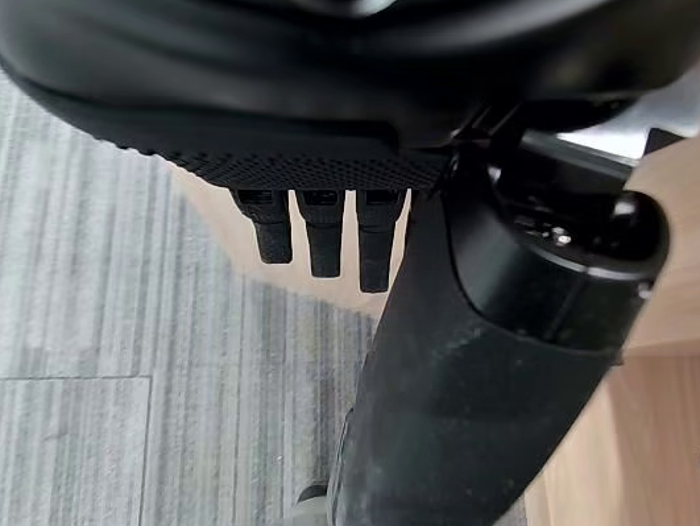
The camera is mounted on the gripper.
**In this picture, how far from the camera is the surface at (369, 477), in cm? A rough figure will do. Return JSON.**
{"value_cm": 9}

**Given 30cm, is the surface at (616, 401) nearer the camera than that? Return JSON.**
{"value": false}

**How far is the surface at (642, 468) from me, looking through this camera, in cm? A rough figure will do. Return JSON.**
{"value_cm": 50}

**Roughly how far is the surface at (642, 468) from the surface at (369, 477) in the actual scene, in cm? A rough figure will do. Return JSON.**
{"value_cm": 58}

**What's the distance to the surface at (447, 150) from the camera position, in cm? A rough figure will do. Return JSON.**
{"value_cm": 6}

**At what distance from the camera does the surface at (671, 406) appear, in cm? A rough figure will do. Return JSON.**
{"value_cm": 52}

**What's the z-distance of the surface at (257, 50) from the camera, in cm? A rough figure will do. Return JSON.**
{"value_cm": 5}

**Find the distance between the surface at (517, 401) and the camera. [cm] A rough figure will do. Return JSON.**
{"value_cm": 7}

